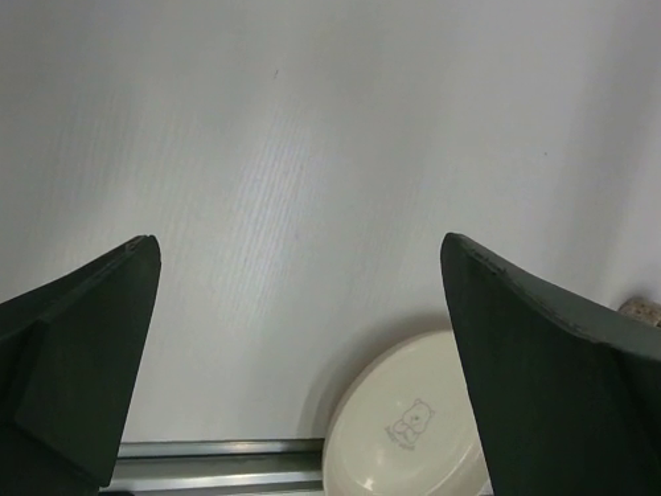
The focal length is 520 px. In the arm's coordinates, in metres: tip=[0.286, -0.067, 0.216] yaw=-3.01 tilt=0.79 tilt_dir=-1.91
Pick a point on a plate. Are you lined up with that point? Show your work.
Plate: pixel (403, 437)
Going straight down, the gripper lands at: (172, 158)
Gap right in the picture ≈ 0.190 m
Gap up in the picture ≈ -0.264 m
Picture right, in the arm's axes = (cos(yaw), sin(yaw)) = (cos(-3.01), sin(-3.01)) = (-0.991, -0.131)
Picture up, in the arm's axes = (-sin(yaw), cos(yaw)) = (0.131, -0.991)
Move = gap right × picture right + gap up × picture up = 0.190 × (-0.991, -0.131) + (-0.264) × (0.131, -0.991) = (-0.223, 0.237) m
New position = tip + move = (0.286, -0.067) + (-0.223, 0.237) = (0.063, 0.170) m
Distance to move = √((-0.223)² + 0.237²) = 0.325 m
Lined up (within 0.02 m)? 0.325 ≥ 0.02, so no
